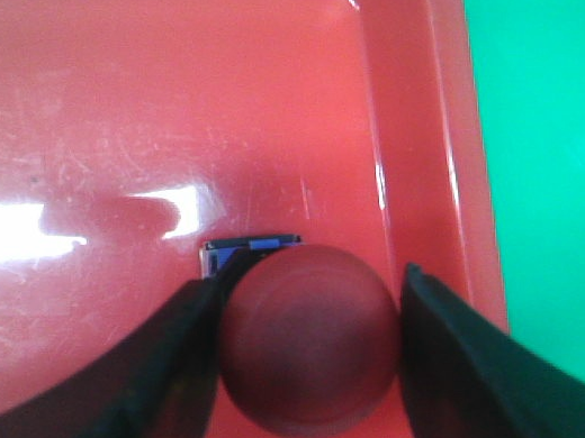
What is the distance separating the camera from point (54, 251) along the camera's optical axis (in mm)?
168

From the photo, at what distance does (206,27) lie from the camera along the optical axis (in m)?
0.180

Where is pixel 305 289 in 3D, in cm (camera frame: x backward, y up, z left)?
(-10.9, -1.4, -0.3)

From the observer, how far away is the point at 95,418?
0.227ft

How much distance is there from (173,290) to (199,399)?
0.073 meters

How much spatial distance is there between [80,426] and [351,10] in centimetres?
16.5

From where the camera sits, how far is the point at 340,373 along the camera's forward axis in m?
0.108

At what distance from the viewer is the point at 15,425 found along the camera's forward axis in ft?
0.228

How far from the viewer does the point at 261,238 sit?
17.6 centimetres

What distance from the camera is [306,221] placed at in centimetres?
18.6

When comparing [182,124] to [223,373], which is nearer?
[223,373]

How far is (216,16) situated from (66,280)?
0.096m

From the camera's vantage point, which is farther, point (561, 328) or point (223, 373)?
point (561, 328)

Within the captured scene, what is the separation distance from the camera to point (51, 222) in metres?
0.168

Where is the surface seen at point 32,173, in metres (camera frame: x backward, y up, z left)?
(-0.167, 0.014, 0.077)

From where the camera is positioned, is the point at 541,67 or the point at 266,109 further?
the point at 541,67

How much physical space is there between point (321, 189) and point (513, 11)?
11.0 centimetres

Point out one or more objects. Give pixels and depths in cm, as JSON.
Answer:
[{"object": "cap", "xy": [309, 348], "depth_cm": 10.7}]
